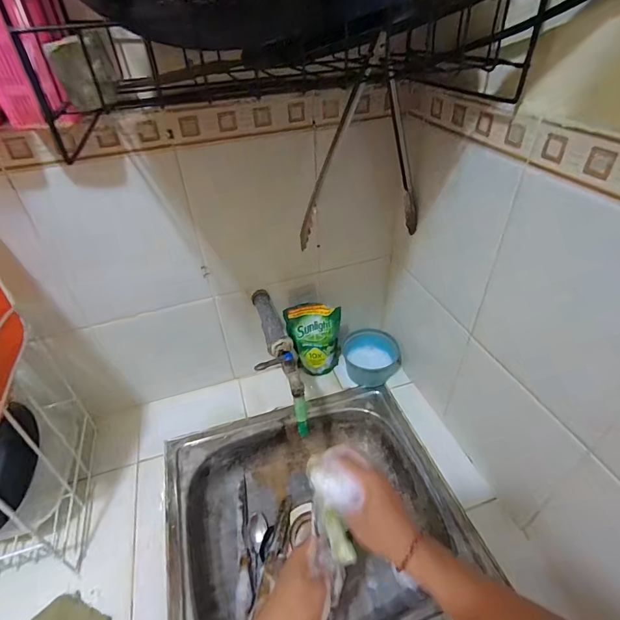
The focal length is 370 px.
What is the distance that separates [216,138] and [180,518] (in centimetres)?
57.0

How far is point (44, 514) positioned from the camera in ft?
1.832

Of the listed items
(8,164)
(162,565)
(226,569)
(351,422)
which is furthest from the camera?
(351,422)

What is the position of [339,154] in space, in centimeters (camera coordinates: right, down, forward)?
(5.3, -28.2, 67.5)

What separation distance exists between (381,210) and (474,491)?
505 millimetres

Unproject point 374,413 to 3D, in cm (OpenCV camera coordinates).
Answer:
(12.5, 19.9, 72.0)

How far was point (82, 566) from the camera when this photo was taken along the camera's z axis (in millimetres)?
538

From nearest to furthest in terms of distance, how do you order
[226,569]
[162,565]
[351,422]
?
[162,565] < [226,569] < [351,422]

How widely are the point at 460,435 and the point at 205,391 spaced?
0.466 meters

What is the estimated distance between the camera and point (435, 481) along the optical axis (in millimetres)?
616

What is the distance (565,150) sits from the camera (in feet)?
1.127

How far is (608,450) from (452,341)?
0.880ft

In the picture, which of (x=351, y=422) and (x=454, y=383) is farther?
(x=351, y=422)

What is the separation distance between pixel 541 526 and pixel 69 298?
767 millimetres

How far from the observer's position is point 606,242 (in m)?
0.334

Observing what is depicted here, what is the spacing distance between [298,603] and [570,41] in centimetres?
57.4

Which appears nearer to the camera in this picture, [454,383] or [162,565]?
[162,565]

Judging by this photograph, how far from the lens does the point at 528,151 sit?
0.381 m

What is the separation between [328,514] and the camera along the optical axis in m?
0.433

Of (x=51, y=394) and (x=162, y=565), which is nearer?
(x=162, y=565)

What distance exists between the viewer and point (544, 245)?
0.395 metres

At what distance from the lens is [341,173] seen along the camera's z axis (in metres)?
0.689

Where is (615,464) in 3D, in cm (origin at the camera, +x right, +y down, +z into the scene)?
(31.2, 15.8, 38.2)
